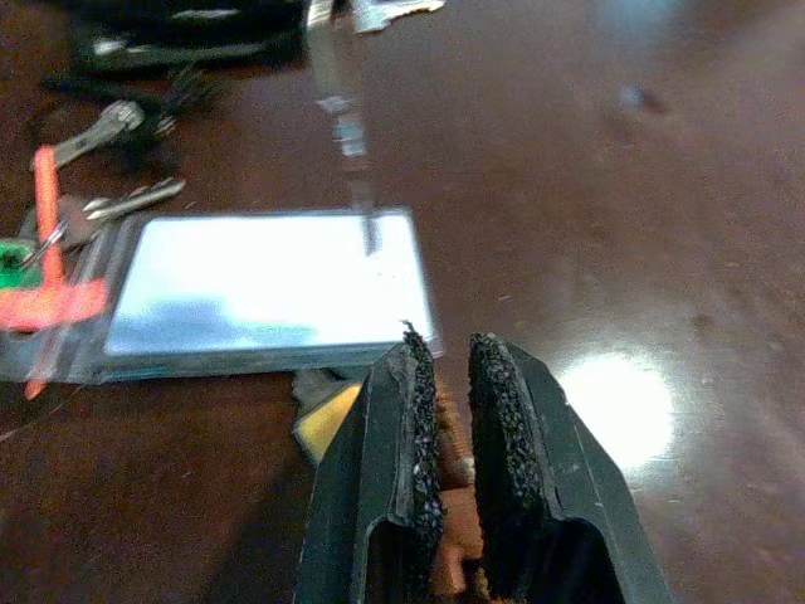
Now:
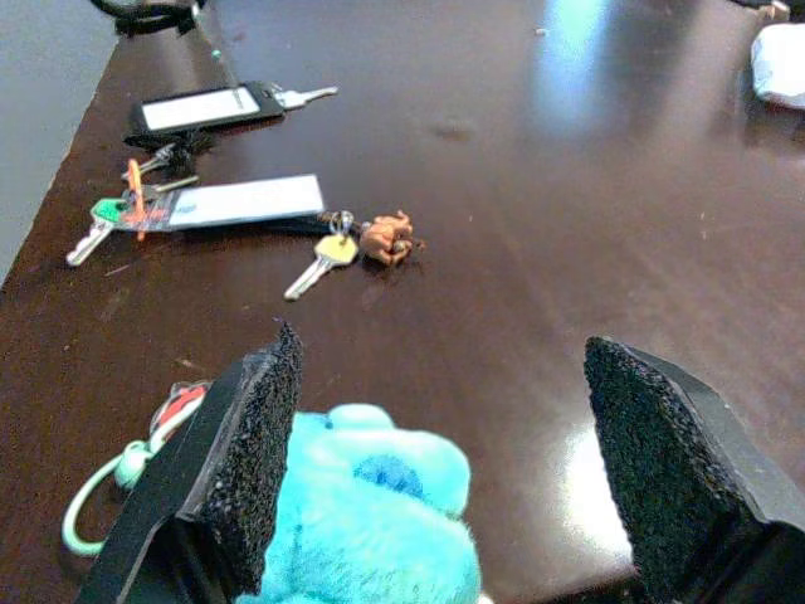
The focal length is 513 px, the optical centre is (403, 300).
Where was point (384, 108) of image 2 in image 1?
[530, 60]
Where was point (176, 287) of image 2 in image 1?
[112, 535]
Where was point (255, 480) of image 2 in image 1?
on the gripper
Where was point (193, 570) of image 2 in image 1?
on the gripper
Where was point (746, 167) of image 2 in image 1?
out of view
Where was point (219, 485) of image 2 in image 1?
on the gripper
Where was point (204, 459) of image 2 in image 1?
on the gripper
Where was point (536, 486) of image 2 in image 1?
out of view
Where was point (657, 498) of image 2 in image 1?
on the gripper
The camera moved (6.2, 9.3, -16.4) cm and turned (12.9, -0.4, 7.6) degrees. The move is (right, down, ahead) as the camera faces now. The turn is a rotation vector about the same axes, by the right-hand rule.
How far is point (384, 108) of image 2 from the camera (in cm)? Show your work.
Same point in image 1: (530, 60)
Lens distortion: small
With the camera's turn undone = (530, 60) rotated by (-12.9, 0.4, -7.6) degrees = (501, 175)
Disparity in x = 501 - 384 = 117 px
Pixels from centre = 501 - 403 = 98 px
Depth = (focal length * move right - pixels from centre * move ahead) / disparity = (513 * 6.2 - 98 * (-16.4)) / 117 = (3180.6 - (-1607.2)) / 117 = 4787.8 / 117 = 40.9 cm
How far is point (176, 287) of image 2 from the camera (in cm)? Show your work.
Same point in image 1: (112, 535)
Lens distortion: small
With the camera's turn undone = (112, 535) rotated by (-12.9, 0.4, -7.6) degrees = (119, 737)
Disparity in y = 737 - 287 = 450 px
Pixels from centre = 737 - 300 = 437 px
Depth = (focal length * move down - pixels from centre * move ahead) / disparity = (513 * 9.3 - 437 * (-16.4)) / 450 = (4770.9 - (-7166.8)) / 450 = 11937.7 / 450 = 26.5 cm
